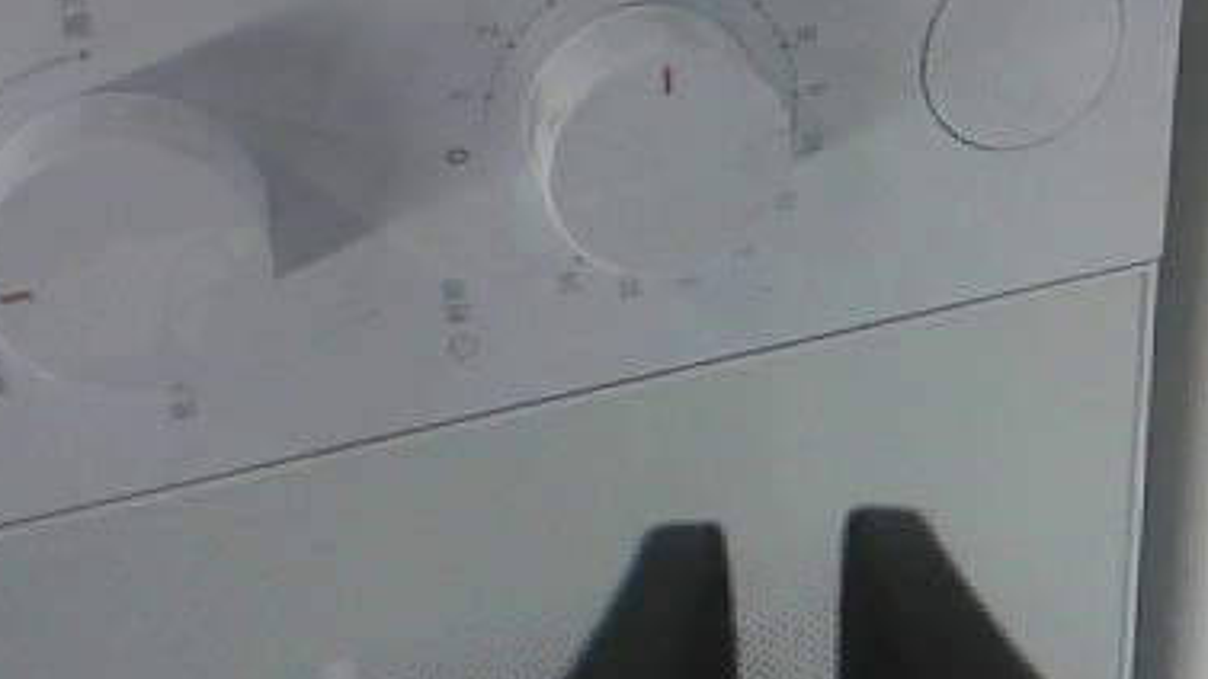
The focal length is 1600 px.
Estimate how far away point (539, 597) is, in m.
0.278
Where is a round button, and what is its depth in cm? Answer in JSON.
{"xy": [1026, 36], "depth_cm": 25.5}
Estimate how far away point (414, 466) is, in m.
0.258
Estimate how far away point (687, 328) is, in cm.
26.1
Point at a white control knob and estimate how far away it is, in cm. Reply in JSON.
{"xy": [658, 132], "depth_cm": 22.5}
